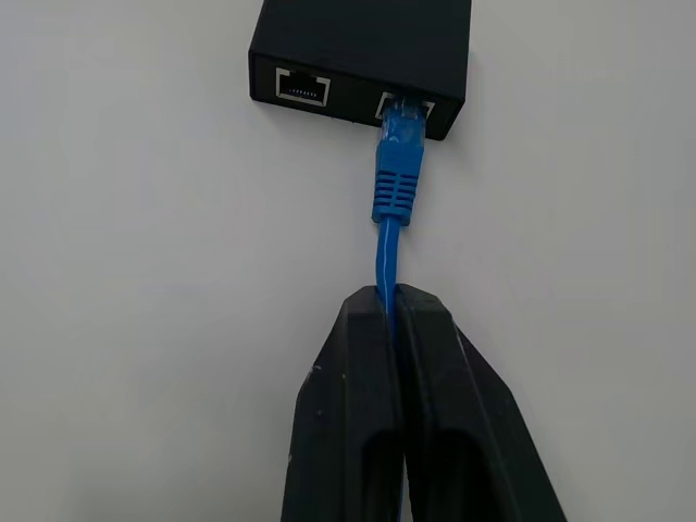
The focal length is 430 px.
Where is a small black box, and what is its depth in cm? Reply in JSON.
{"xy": [334, 59], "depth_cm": 10.7}
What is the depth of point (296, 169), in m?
0.118
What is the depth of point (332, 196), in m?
0.117
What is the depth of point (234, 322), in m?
0.101
